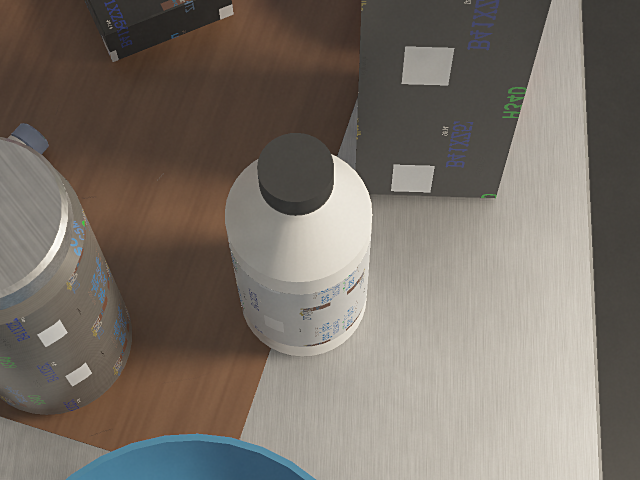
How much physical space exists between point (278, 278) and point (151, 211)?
145mm

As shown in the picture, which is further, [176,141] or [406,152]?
[176,141]

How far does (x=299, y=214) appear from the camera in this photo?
1.639 ft

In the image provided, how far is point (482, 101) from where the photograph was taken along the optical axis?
0.555 metres

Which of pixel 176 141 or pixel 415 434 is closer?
pixel 415 434

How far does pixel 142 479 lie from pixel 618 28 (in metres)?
1.311

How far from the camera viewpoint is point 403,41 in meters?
0.512

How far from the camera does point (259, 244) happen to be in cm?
51.8

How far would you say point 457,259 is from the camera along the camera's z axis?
25.03 inches

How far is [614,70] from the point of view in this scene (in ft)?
5.555

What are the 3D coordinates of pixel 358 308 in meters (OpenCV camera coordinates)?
(0.018, 0.032, 0.595)

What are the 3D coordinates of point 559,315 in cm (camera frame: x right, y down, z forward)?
(11.8, 3.7, 62.4)

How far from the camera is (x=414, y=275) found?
0.633 meters

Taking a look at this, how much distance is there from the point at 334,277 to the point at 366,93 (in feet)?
0.276

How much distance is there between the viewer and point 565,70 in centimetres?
67.7

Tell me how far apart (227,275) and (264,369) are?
5.2cm

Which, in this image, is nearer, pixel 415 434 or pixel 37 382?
pixel 37 382
